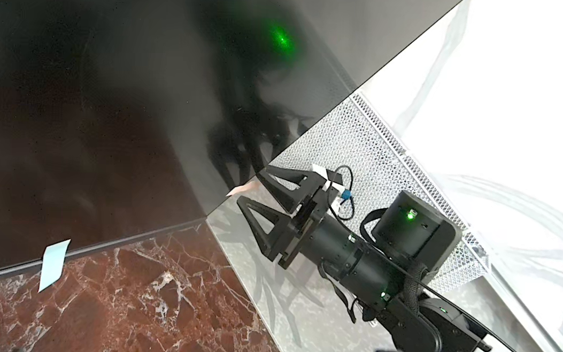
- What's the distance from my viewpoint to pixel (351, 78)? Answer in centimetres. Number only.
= 35.2
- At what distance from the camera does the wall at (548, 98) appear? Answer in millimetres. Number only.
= 606
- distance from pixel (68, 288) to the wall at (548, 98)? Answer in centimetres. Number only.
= 71.7
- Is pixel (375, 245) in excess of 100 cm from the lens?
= no
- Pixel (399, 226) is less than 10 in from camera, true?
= no
